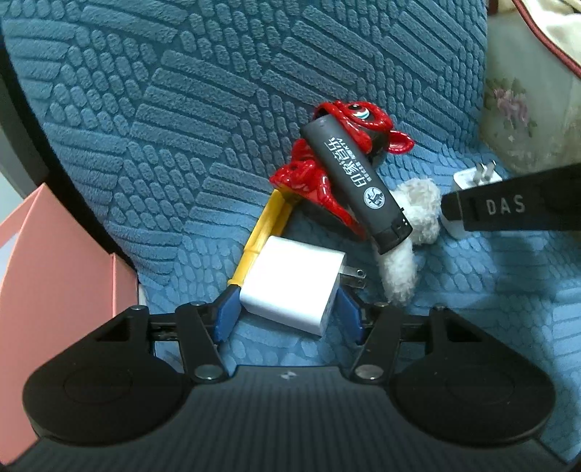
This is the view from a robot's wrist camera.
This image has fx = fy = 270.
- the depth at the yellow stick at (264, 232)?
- 195 millimetres
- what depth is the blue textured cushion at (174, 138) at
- 161 millimetres
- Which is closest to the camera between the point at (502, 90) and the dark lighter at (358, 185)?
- the dark lighter at (358, 185)
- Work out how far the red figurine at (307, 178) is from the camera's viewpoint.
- 150 millimetres
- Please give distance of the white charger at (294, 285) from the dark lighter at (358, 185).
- 65 millimetres
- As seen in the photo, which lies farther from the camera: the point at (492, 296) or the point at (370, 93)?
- the point at (370, 93)
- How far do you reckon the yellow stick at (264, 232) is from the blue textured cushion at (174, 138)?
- 91 millimetres
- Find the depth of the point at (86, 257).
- 156 millimetres
